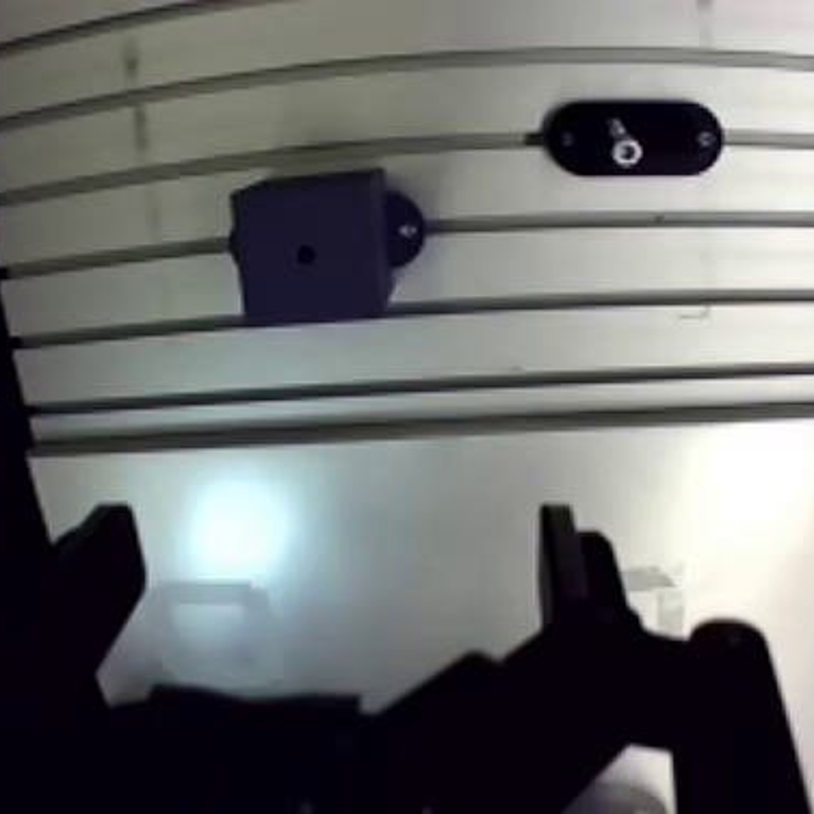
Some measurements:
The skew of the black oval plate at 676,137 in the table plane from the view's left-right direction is 5°.
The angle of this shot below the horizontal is 70°.
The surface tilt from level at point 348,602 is 0°.
